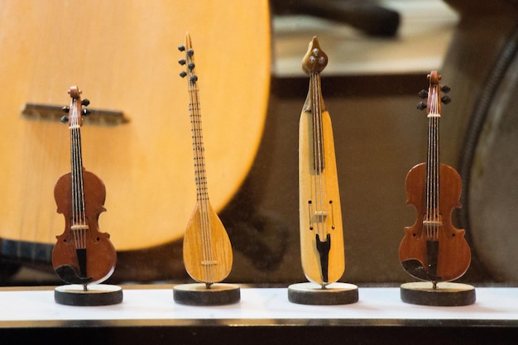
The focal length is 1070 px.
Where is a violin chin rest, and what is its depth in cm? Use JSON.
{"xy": [418, 270], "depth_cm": 73.9}
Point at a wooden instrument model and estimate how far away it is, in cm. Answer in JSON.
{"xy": [203, 217], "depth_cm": 75.4}
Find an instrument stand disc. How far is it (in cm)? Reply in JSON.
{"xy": [438, 294], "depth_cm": 73.2}
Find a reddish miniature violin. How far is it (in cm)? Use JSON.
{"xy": [434, 207], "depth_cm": 73.3}
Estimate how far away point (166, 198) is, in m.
0.872
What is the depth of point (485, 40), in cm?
84.9
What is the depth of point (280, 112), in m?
0.869
